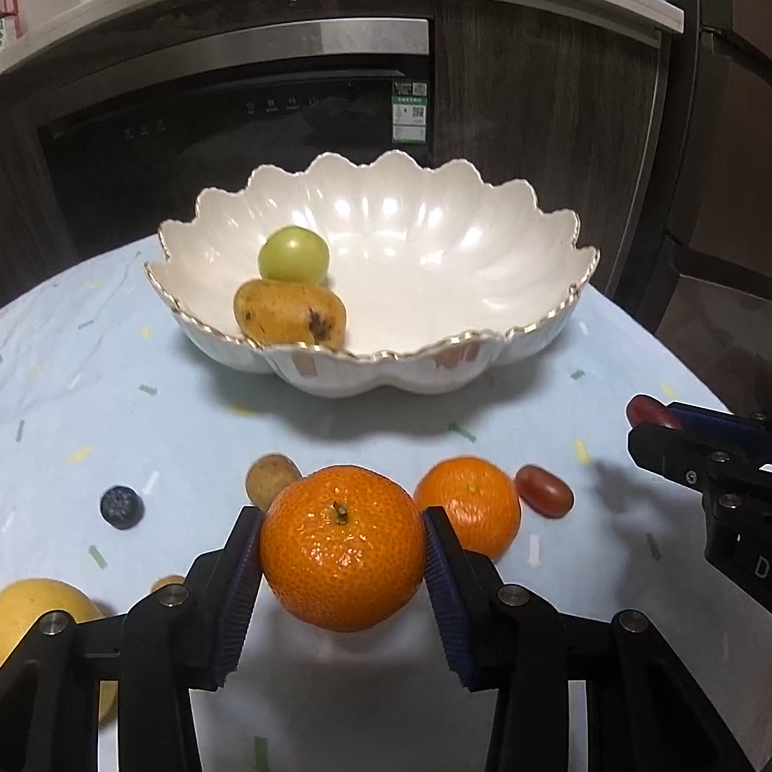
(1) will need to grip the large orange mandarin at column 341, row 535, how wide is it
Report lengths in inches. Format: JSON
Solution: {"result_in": 1.7}
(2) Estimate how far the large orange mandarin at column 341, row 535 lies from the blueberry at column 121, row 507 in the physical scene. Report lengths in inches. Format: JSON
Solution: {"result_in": 5.2}
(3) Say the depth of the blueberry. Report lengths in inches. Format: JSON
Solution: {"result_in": 6.9}
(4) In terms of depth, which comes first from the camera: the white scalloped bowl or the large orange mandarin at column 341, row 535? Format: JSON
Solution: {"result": "large orange mandarin"}
